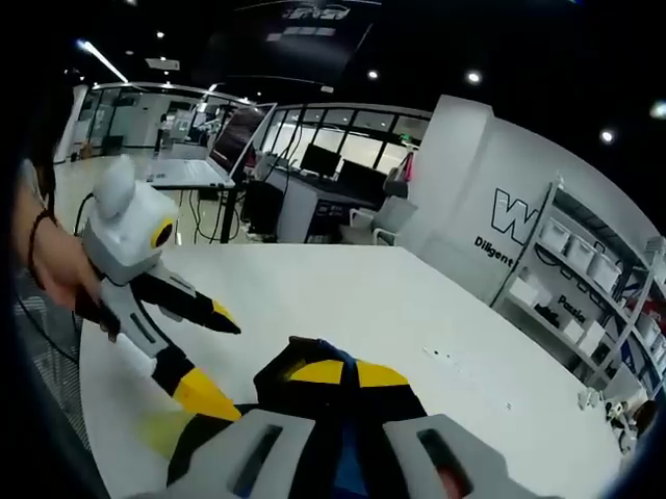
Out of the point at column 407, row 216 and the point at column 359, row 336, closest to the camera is the point at column 359, row 336.
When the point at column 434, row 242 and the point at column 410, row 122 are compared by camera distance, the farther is the point at column 410, row 122.
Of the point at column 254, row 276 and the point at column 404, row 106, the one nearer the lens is the point at column 254, row 276.
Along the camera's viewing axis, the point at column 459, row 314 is 62.0 centimeters out.
